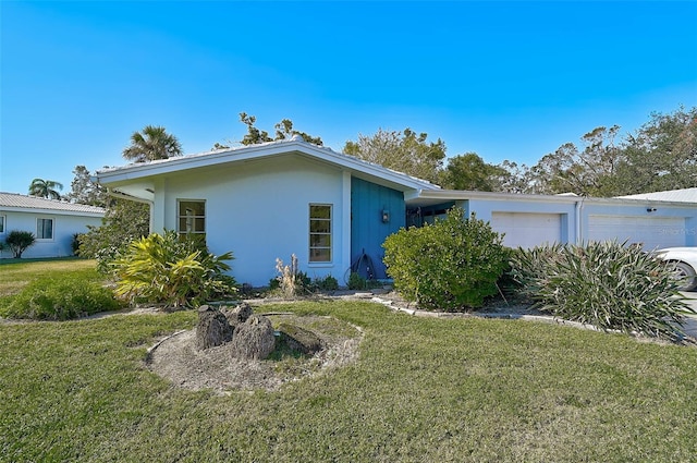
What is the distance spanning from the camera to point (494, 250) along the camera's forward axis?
6.49 meters

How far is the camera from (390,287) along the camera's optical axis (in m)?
9.15

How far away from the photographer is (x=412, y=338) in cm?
479

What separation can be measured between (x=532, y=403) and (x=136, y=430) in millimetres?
3115

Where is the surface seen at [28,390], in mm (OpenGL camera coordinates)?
(-2847, -1416, -3230)

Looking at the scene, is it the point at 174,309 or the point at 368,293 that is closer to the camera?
the point at 174,309

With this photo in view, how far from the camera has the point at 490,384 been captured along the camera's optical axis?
3.39 m

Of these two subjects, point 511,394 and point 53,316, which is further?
point 53,316

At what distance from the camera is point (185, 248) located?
756 cm

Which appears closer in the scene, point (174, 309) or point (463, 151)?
point (174, 309)

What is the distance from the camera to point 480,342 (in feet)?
15.1

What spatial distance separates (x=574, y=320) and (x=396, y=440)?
4.46 metres

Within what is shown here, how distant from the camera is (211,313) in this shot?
4.41m

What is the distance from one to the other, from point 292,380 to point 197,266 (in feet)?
12.9

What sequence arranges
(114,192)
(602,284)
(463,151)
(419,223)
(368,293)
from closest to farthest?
1. (602,284)
2. (368,293)
3. (114,192)
4. (419,223)
5. (463,151)

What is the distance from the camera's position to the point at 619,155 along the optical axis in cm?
2991

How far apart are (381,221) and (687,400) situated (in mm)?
7654

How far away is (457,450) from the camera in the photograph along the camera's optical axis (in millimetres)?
2445

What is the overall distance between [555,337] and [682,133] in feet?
93.6

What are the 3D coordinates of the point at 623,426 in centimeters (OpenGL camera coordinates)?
(208, -147, -274)

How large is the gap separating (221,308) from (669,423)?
5.20 metres

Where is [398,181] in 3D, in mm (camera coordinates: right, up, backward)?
(1312, 1326, -9602)

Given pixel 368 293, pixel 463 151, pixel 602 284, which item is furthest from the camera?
pixel 463 151
